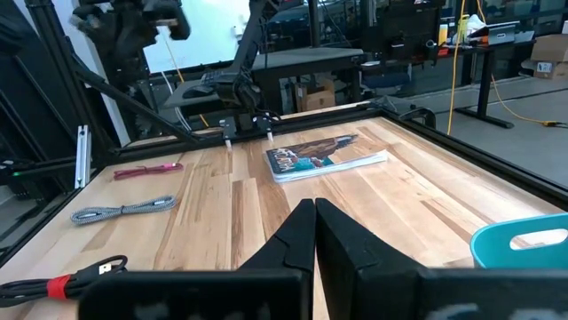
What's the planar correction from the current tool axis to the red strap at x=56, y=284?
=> The gripper should go 26 centimetres left and 18 centimetres down.
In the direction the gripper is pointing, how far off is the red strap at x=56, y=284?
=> That'd be 14 centimetres.
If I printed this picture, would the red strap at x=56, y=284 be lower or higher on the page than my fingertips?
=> In the picture, the red strap at x=56, y=284 appears lower than the fingertips.
